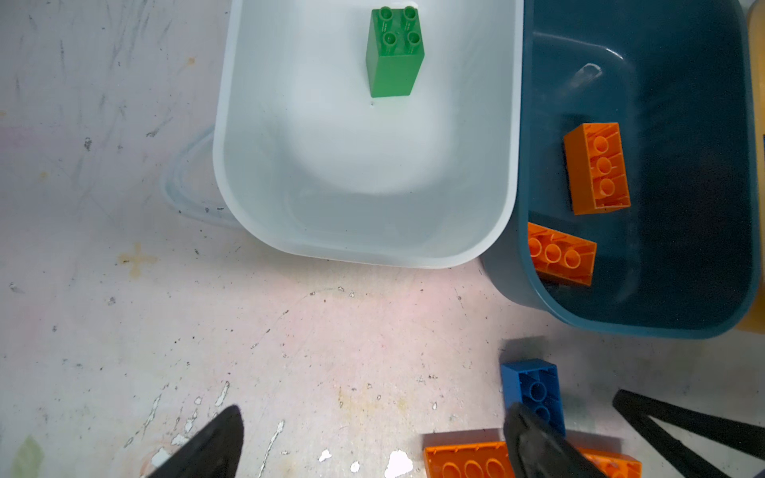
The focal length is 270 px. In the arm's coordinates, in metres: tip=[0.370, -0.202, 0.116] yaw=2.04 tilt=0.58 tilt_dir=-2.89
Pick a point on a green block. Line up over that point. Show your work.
Green block: at (394, 44)
Going straight down, the gripper lands at: (348, 349)
Offset right in the image ≈ 0.024 m
Offset up in the image ≈ 0.189 m
Image right, in the arm's axes = (cos(yaw), sin(yaw)) = (cos(2.04), sin(2.04)) = (-0.452, 0.892)
Image up, in the arm's axes = (-sin(yaw), cos(yaw)) = (-0.892, -0.452)
Move = offset right × image right + offset up × image up = 0.024 × (-0.452, 0.892) + 0.189 × (-0.892, -0.452) = (-0.179, -0.064) m
Target = tip + move = (0.370, -0.202) + (-0.179, -0.064) = (0.191, -0.266) m
Length of the move = √((-0.179)² + (-0.064)²) = 0.190 m
Lined up before the move (within 0.02 m)? 0.190 ≥ 0.02, so no
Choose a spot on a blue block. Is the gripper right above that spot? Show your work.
Blue block: at (530, 377)
Going straight down, the gripper lands at: (348, 349)
Offset right in the image ≈ 0.132 m
Offset up in the image ≈ -0.019 m
Image right, in the arm's axes = (cos(yaw), sin(yaw)) = (cos(2.04), sin(2.04)) = (-0.452, 0.892)
Image up, in the arm's axes = (-sin(yaw), cos(yaw)) = (-0.892, -0.452)
Move = offset right × image right + offset up × image up = 0.132 × (-0.452, 0.892) + (-0.019) × (-0.892, -0.452) = (-0.043, 0.126) m
Target = tip + move = (0.370, -0.202) + (-0.043, 0.126) = (0.327, -0.076) m
Length of the move = √((-0.043)² + 0.126²) = 0.133 m
Lined up (within 0.02 m)? 0.133 ≥ 0.02, so no
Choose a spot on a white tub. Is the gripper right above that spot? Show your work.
White tub: at (354, 178)
Going straight down, the gripper lands at: (348, 349)
Offset right in the image ≈ 0.003 m
Offset up in the image ≈ 0.121 m
Image right, in the arm's axes = (cos(yaw), sin(yaw)) = (cos(2.04), sin(2.04)) = (-0.452, 0.892)
Image up, in the arm's axes = (-sin(yaw), cos(yaw)) = (-0.892, -0.452)
Move = offset right × image right + offset up × image up = 0.003 × (-0.452, 0.892) + 0.121 × (-0.892, -0.452) = (-0.109, -0.052) m
Target = tip + move = (0.370, -0.202) + (-0.109, -0.052) = (0.261, -0.254) m
Length of the move = √((-0.109)² + (-0.052)²) = 0.121 m
Lined up (within 0.02 m)? 0.121 ≥ 0.02, so no
